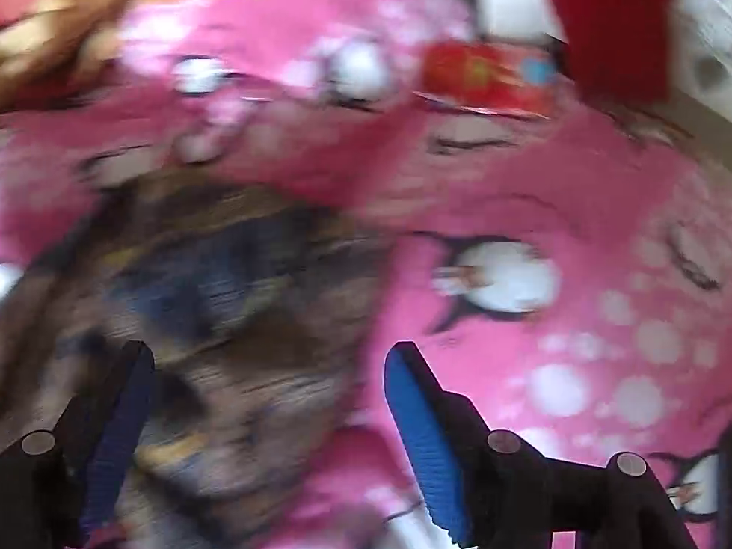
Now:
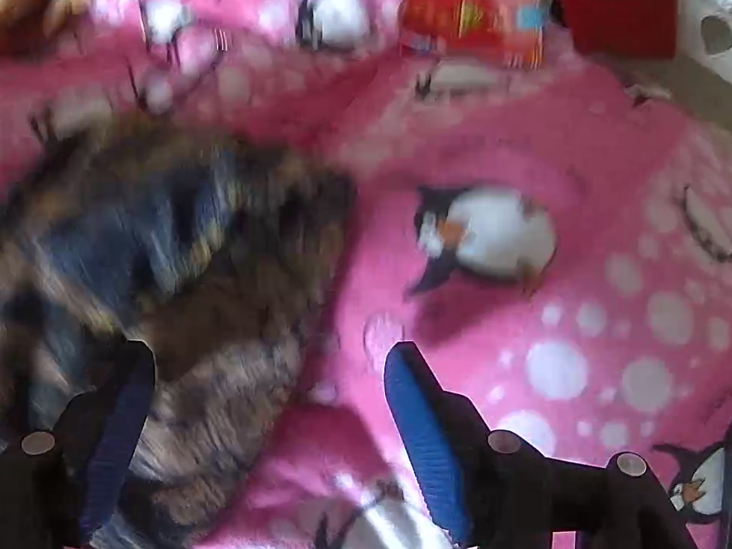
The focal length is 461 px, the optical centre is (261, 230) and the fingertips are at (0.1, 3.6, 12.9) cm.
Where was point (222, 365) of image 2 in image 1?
[271, 393]
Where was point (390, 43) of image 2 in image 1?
[409, 98]
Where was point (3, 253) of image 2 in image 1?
[69, 298]
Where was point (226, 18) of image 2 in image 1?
[256, 74]
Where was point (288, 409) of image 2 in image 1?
[330, 432]
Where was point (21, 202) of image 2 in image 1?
[84, 250]
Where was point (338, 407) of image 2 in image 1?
[374, 430]
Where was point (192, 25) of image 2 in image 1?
[223, 80]
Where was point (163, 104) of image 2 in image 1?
[200, 155]
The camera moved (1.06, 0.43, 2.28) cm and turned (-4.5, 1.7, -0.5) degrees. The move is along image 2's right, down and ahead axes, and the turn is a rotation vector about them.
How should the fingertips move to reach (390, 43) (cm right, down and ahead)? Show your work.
Same point in image 1: (409, 98)
Lens distortion: too large to triangulate
Depth ≈ 25.5 cm
Right of the camera ≈ 7.8 cm
Down from the camera ≈ -11.3 cm
From the fingertips = (right, down, depth) − fingertips = (7.8, -11.3, 25.5) − (0.1, 3.6, 12.9) = (7.7, -14.9, 12.6) cm
Between the fingers? no
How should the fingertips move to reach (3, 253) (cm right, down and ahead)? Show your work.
Same point in image 1: (69, 298)
Lens distortion: too large to triangulate
Depth ≈ 14.2 cm
Right of the camera ≈ -9.0 cm
Down from the camera ≈ 0.8 cm
From the fingertips = (right, down, depth) − fingertips = (-9.0, 0.8, 14.2) − (0.1, 3.6, 12.9) = (-9.1, -2.8, 1.3) cm
Between the fingers? no
